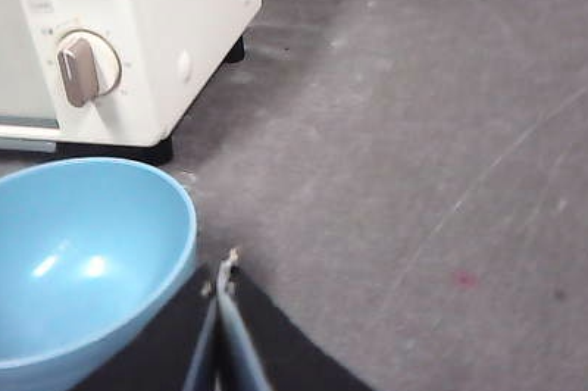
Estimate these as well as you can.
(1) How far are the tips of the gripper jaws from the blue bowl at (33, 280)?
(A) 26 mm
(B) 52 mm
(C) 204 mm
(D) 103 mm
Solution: (C) 204 mm
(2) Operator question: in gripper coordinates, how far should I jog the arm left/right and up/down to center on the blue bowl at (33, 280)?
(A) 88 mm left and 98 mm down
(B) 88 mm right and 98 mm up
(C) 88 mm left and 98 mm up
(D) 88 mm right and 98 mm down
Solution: (A) 88 mm left and 98 mm down
